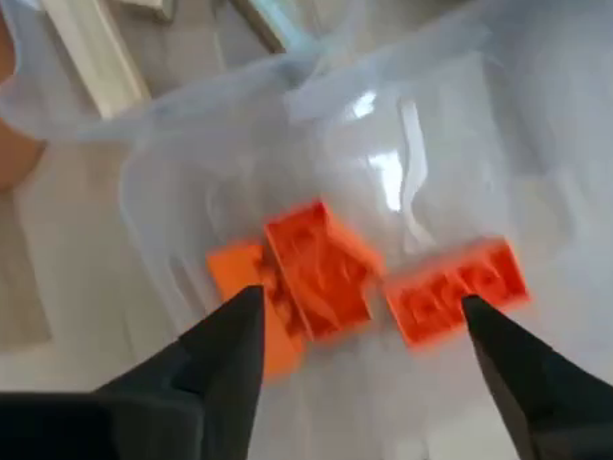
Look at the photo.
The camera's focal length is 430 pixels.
| the spot at pixel (124,179) distance from viewpoint | 231 millimetres |
| distance camera to the spot at pixel (391,434) | 240 millimetres |
| the spot at pixel (240,84) depth | 227 millimetres |
| viewer distance to the spot at pixel (44,74) | 223 millimetres |
| the spot at pixel (240,84) to the spot at pixel (44,74) dist | 103 millimetres |
| the spot at pixel (611,19) depth estimate | 223 millimetres |
